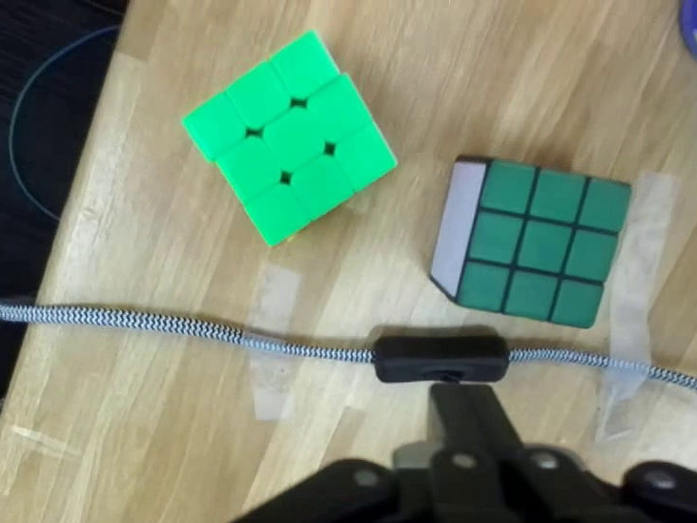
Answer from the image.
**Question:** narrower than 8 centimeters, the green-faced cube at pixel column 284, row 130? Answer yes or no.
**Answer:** Yes

